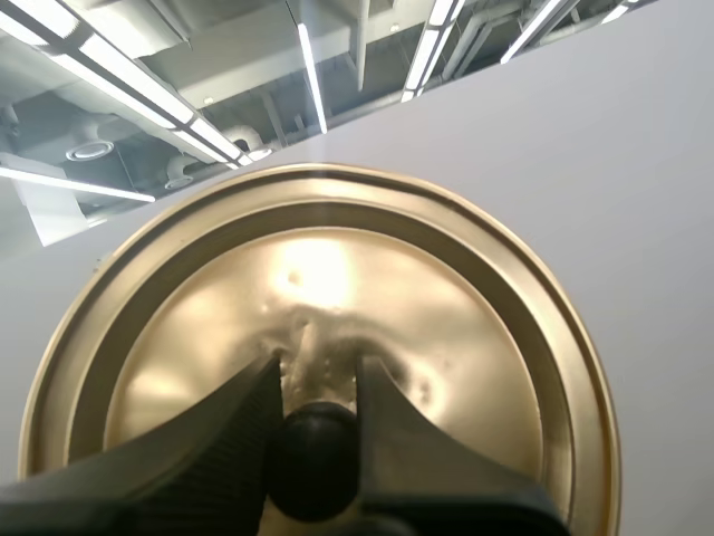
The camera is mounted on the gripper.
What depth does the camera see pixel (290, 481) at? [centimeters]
11.1 cm
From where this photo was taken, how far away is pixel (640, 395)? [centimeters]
25.1 cm
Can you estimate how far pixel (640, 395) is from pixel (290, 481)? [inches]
9.0 in
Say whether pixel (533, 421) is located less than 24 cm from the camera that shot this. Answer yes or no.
yes
